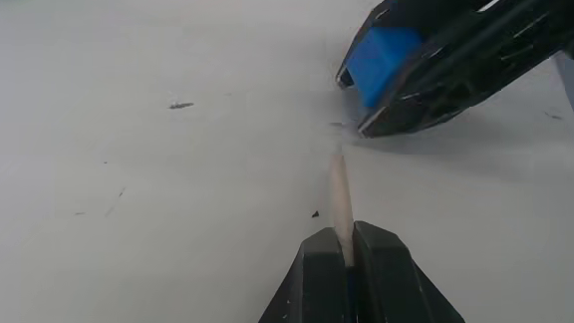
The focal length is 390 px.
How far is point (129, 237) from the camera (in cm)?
11.2
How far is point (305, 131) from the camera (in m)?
0.145
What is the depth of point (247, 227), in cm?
11.7
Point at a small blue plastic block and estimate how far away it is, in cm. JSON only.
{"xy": [384, 48], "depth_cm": 13.4}
